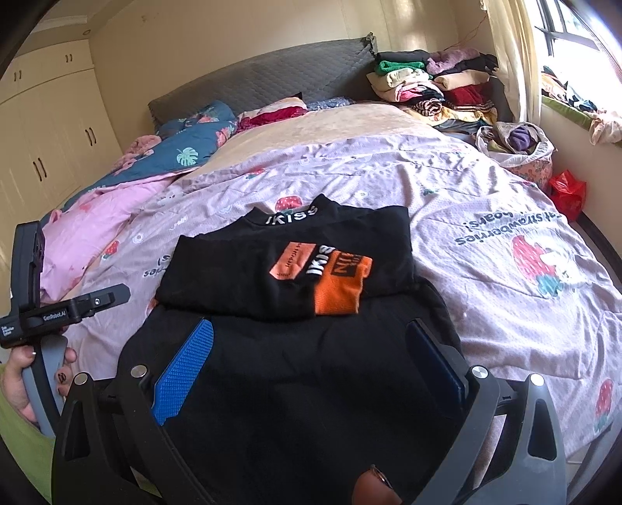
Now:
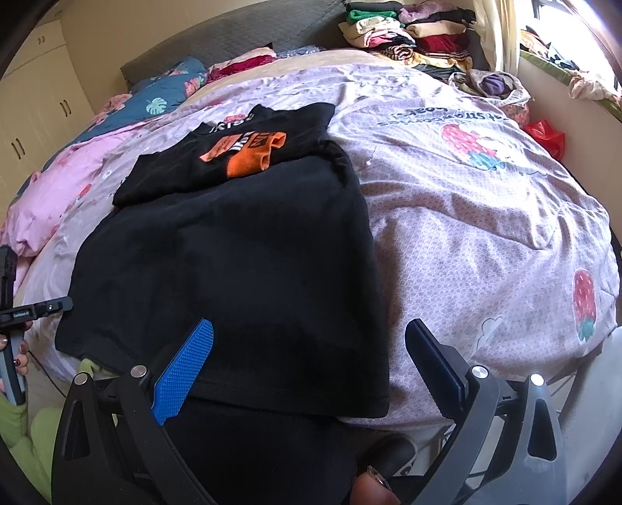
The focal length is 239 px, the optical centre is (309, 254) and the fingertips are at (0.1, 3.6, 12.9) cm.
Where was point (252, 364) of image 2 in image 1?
out of view
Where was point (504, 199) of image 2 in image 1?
[562, 332]
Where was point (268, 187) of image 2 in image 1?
[371, 344]
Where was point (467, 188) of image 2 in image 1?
[538, 330]
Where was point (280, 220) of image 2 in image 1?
[396, 394]
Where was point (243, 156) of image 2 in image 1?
[330, 287]
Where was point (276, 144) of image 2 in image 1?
[365, 274]
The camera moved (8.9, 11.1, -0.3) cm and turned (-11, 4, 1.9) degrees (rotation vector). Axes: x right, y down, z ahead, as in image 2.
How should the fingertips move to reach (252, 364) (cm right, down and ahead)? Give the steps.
Match in image 1: out of view, so can't triangulate
Estimated depth ≈ 14.8 cm
Right of the camera ≈ -3.8 cm
Down from the camera ≈ 7.6 cm
Offset = (right, down, depth) - fingertips = (-3.8, 7.6, 14.8) - (0.1, 3.6, 12.9) = (-3.9, 4.0, 1.9) cm
Between the fingers? no
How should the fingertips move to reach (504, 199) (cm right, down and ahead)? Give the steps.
Match in image 1: (562, 332)
Lens distortion: too large to triangulate
Estimated depth ≈ 18.6 cm
Right of the camera ≈ 20.9 cm
Down from the camera ≈ -5.9 cm
Offset = (right, down, depth) - fingertips = (20.9, -5.9, 18.6) - (0.1, 3.6, 12.9) = (20.8, -9.5, 5.7) cm
Between the fingers? no
